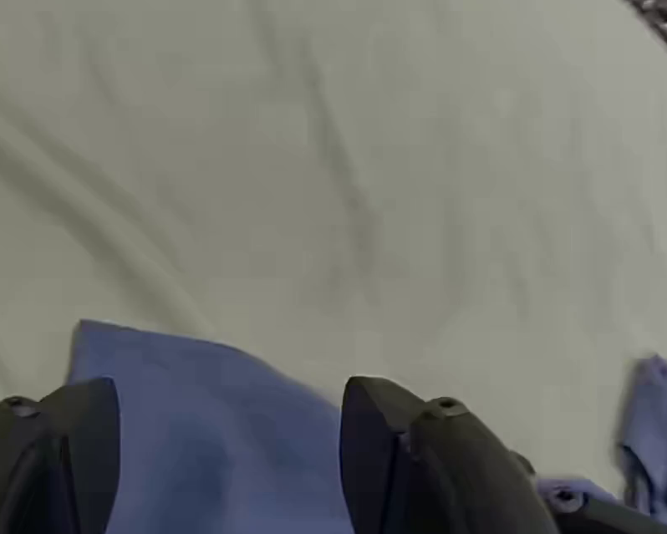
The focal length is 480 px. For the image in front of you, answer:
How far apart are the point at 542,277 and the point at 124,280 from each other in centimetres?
24.2

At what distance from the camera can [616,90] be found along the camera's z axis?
51.7cm

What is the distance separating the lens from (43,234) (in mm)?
174

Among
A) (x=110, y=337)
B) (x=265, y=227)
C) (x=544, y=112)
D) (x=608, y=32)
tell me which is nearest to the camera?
(x=110, y=337)

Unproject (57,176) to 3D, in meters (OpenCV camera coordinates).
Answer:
(-0.125, -0.038, 0.188)

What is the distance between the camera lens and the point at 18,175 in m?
0.179

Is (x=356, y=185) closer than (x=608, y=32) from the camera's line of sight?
Yes

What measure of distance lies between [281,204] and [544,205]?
202 mm

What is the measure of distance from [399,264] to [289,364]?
3.27 inches

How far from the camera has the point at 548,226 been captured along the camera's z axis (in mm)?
317

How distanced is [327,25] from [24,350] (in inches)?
12.09

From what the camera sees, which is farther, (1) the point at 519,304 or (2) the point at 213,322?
(1) the point at 519,304

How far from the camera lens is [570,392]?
25.8 centimetres

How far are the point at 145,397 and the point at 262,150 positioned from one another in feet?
0.468

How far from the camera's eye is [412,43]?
0.367m

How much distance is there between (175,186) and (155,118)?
0.045 m

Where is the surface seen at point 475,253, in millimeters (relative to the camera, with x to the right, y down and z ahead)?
(83, -6, 274)

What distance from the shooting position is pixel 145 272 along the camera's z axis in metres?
0.188

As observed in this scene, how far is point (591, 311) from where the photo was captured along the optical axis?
297 millimetres

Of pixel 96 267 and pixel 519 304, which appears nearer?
pixel 96 267

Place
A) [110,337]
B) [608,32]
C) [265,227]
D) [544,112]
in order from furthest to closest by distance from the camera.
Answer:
[608,32] > [544,112] > [265,227] > [110,337]

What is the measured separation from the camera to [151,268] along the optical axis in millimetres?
190

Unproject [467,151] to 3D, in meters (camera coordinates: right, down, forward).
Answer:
(0.095, -0.076, 0.320)
